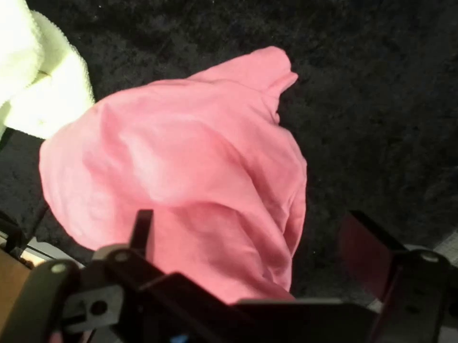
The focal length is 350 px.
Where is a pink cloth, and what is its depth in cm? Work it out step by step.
Pixel: (178, 149)
Opposite edges: (45, 196), (305, 170)
Span in pixels = sqrt((305 - 45)^2 + (196 - 170)^2) = 261 px
Physical span: about 17.6 cm
Depth = focal length * physical span / span in pixels = 350 * 17.6 / 261 = 23.6 cm
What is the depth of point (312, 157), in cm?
26.2
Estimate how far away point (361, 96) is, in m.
0.24
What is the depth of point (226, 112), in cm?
23.0
